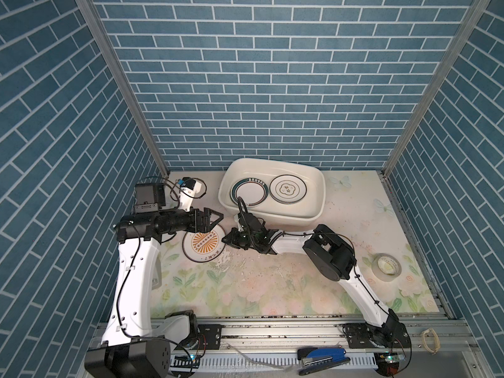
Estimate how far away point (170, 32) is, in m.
0.777
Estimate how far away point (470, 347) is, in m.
0.743
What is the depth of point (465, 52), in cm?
78.9
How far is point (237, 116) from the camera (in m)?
1.025
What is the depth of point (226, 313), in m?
0.801
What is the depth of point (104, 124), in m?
0.807
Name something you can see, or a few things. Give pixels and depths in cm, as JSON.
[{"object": "rubber band loop", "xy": [426, 330], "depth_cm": 74.5}, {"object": "blue black stapler", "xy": [314, 359], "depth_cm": 69.2}, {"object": "translucent cable on rail", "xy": [287, 369], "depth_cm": 69.7}]
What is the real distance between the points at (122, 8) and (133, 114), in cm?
37.2
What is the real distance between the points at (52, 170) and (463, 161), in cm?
124.1
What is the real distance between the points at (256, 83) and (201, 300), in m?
0.839
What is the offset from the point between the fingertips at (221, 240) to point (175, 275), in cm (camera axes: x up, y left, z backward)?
-11.6, 16.4, 7.3
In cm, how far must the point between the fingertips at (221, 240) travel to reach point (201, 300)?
23.3
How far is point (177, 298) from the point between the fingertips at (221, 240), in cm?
25.8
